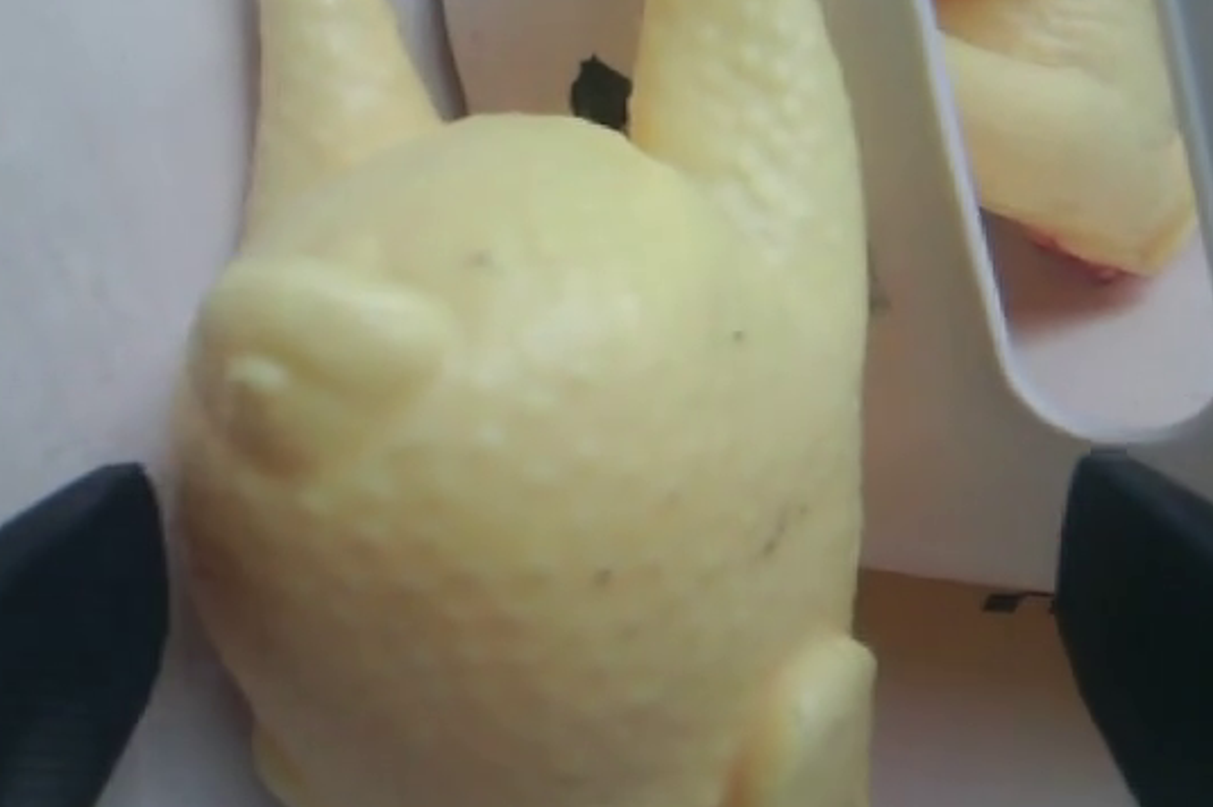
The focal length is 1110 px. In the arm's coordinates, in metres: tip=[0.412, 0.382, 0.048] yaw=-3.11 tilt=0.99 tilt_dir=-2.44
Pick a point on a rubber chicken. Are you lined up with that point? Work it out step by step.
Rubber chicken: at (520, 402)
Where the gripper would land, going straight down: (610, 537)
Gap right in the picture ≈ -0.019 m
Gap up in the picture ≈ 0.014 m
Picture right, in the arm's axes = (cos(yaw), sin(yaw)) = (cos(-3.11), sin(-3.11)) = (-1.000, -0.032)
Picture up, in the arm's axes = (-sin(yaw), cos(yaw)) = (0.032, -1.000)
Move = gap right * picture right + gap up * picture up = -0.019 * (-1.000, -0.032) + 0.014 * (0.032, -1.000) = (0.019, -0.013) m
Goal = tip + move = (0.412, 0.382) + (0.019, -0.013) = (0.431, 0.369) m
Distance to move = sqrt(0.019^2 + (-0.013)^2) = 0.023 m
Lined up (within 0.02 m)? 0.023 >= 0.02, so no
